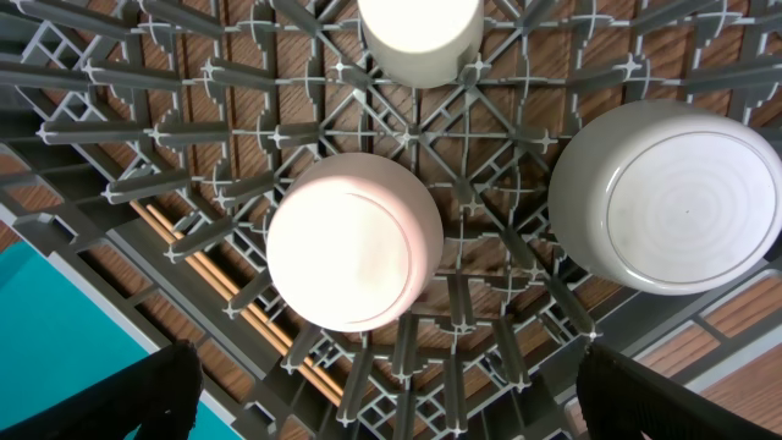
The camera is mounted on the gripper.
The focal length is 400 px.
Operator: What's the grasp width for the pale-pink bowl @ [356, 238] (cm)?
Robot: 10.0 cm
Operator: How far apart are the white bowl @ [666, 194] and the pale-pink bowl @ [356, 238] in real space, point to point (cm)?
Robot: 16.8 cm
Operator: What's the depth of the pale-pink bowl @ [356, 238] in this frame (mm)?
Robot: 230 mm
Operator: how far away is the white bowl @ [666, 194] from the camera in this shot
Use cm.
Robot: 20.6 cm
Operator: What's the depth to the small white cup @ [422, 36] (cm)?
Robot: 18.3 cm
